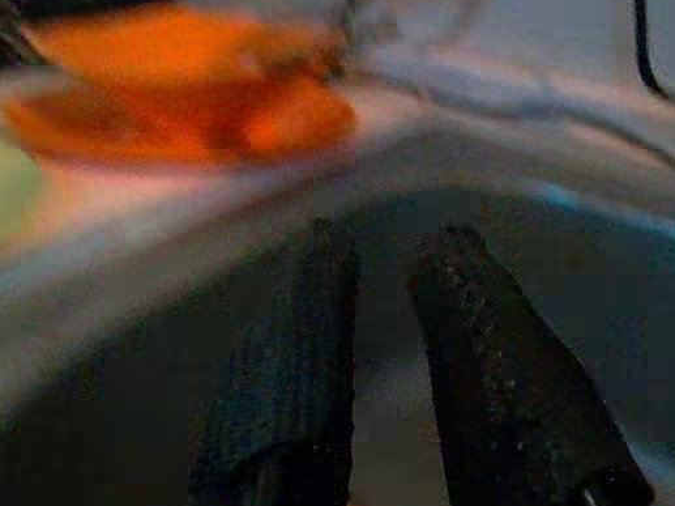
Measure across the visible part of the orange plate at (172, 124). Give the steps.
Real span ≈ 20.7 cm
Endpoints: (13, 133), (353, 115)
Apparent span = √((353 − 13)² + (133 − 115)²) = 340 px
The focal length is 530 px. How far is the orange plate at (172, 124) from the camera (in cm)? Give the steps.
Distance from the camera = focal length × real span / apparent span = 530 × 20.7 / 340 = 32.3 cm
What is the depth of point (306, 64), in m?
0.308
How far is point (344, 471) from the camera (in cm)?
6.2
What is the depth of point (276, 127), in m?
0.344
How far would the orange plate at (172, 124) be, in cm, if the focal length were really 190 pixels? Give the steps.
Distance from the camera = focal length × real span / apparent span = 190 × 20.7 / 340 = 11.6 cm
